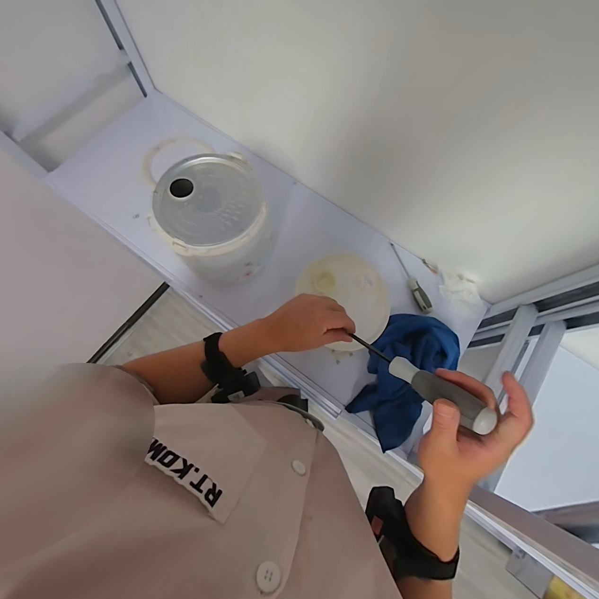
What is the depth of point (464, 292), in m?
0.62
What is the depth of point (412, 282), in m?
0.64
